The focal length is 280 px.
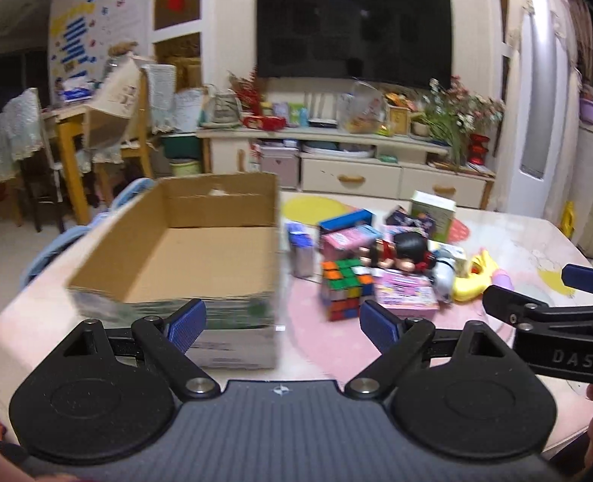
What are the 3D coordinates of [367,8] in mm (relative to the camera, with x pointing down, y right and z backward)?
(-1265, 393, -1120)

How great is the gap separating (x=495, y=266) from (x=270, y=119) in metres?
1.220

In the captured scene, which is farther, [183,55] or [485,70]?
[183,55]

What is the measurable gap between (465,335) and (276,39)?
168.2cm

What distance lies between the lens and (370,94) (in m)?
1.216

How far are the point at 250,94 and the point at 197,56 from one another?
1.610 ft

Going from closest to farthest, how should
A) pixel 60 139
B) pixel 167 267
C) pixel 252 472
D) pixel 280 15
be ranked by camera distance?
pixel 252 472 → pixel 167 267 → pixel 60 139 → pixel 280 15

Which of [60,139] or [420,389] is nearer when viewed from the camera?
[420,389]

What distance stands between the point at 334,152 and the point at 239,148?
0.484 m

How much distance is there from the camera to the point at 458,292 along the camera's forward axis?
0.986 feet

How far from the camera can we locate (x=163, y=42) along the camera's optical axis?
137.3 cm

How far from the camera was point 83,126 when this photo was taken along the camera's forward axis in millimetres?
1115

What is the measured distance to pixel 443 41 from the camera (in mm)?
1138

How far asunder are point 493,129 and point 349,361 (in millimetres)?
1706

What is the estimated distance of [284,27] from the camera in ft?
4.099

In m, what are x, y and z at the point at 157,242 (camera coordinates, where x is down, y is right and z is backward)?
(0.003, -0.217, -0.406)

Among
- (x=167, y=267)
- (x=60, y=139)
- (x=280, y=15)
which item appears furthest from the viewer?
(x=280, y=15)

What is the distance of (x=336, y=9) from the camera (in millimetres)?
1152

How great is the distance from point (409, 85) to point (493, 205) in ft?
2.701

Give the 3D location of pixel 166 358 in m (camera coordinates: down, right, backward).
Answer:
(0.033, -0.037, -0.070)

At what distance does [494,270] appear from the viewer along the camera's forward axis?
1.051 ft

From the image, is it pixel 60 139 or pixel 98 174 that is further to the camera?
pixel 98 174

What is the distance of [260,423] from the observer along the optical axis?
4.9 centimetres
